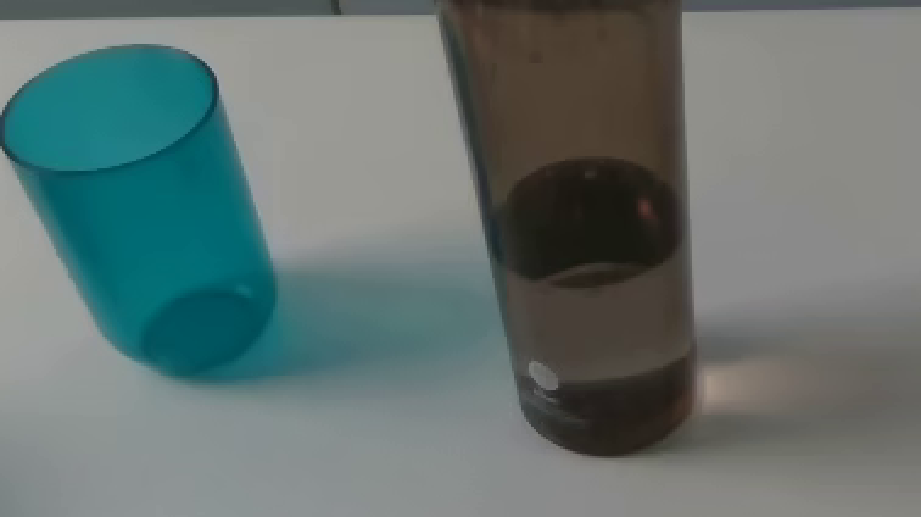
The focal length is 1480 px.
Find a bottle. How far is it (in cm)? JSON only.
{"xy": [568, 159], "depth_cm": 38.0}
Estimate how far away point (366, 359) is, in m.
0.51
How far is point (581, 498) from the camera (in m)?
0.46
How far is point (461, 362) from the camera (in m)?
0.51
